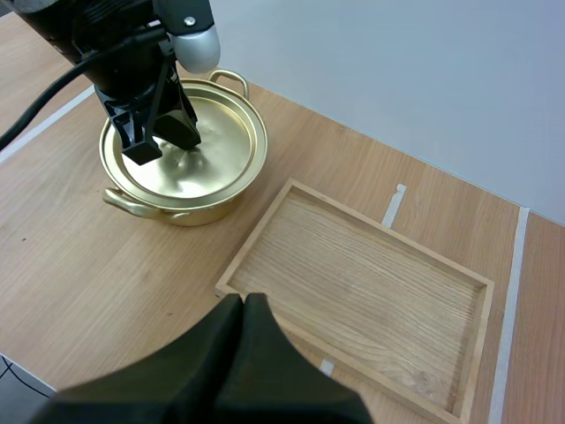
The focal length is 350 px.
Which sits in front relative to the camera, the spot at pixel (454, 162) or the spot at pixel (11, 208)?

The spot at pixel (11, 208)

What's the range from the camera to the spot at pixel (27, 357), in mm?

307 millimeters

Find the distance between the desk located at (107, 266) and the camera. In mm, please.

358 millimeters

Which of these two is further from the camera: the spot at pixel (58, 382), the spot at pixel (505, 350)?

The spot at pixel (505, 350)

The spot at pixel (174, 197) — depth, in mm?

325 millimeters

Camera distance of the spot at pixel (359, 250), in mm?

393 millimeters

